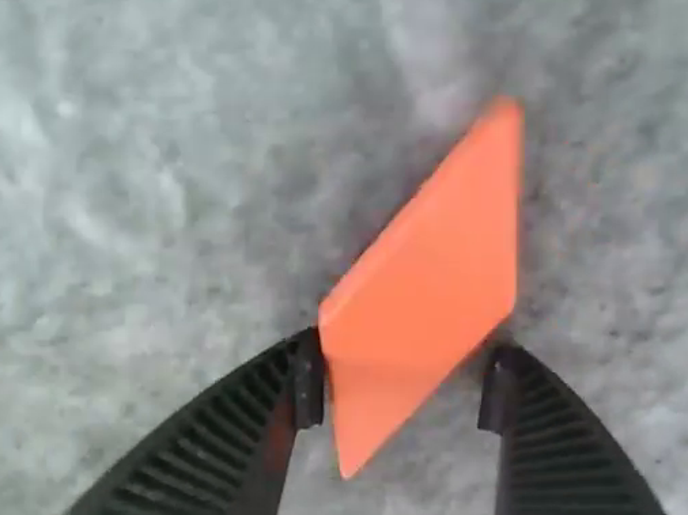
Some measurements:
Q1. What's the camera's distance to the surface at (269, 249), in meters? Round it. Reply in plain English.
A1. The depth of the surface at (269, 249) is 0.11 meters.

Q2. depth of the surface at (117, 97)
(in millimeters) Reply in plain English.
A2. Looking through the camera, the surface at (117, 97) is about 104 millimeters away.

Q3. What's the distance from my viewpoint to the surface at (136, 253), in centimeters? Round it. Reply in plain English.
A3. The surface at (136, 253) lies at roughly 11 centimeters from the camera.

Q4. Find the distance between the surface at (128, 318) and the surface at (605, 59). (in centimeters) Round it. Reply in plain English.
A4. The direct distance between the surface at (128, 318) and the surface at (605, 59) works out to 10 centimeters.

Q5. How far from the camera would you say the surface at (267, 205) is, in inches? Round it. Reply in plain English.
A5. Seen from the camera, the surface at (267, 205) lies at a depth of 4 inches.

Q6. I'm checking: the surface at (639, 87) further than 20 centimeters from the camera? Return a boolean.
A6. False

